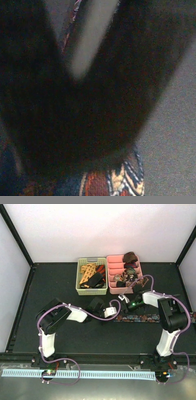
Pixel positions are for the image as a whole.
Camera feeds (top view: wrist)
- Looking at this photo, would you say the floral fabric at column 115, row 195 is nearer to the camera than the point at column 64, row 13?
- yes
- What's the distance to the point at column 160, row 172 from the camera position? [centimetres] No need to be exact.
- 10 cm
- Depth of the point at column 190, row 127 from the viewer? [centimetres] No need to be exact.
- 12 cm
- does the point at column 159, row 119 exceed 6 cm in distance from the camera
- yes
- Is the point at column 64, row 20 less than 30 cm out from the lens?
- yes
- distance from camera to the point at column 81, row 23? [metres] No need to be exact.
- 0.06 m
